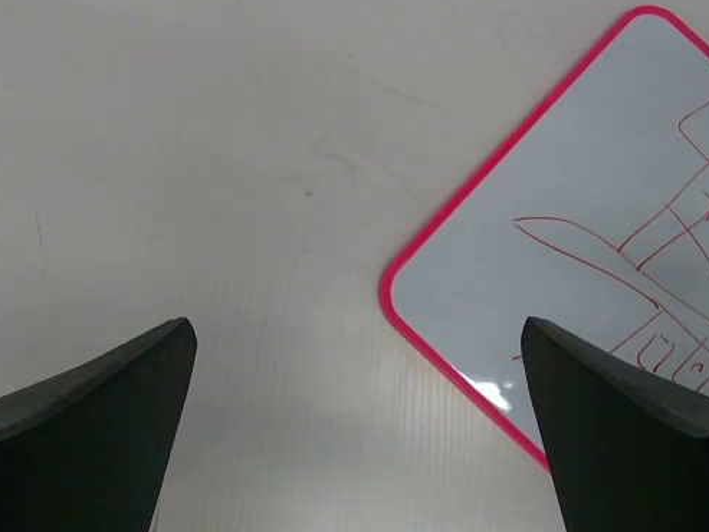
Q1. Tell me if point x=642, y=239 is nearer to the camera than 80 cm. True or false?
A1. True

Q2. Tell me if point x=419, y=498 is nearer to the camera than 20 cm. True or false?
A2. False

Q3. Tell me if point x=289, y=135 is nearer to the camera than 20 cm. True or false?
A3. False

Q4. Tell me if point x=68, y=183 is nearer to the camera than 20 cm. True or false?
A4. False

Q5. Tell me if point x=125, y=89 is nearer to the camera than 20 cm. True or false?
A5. False

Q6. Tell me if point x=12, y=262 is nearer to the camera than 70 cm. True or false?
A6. True

